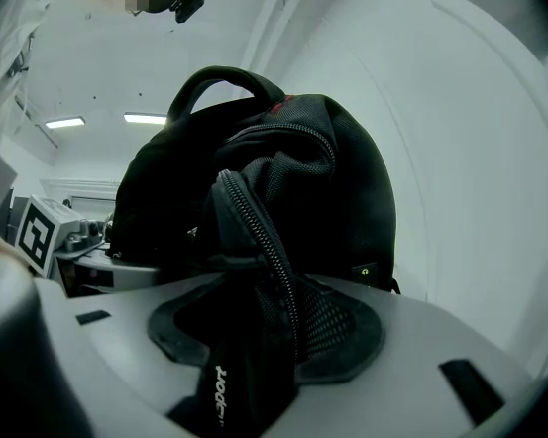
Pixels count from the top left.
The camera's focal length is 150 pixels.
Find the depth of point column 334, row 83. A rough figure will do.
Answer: 0.69 m
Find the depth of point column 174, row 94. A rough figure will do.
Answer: 1.70 m
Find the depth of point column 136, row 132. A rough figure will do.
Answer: 2.02 m
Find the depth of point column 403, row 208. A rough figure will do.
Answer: 0.46 m
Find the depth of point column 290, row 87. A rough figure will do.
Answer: 1.16 m
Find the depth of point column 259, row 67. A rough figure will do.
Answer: 1.13 m
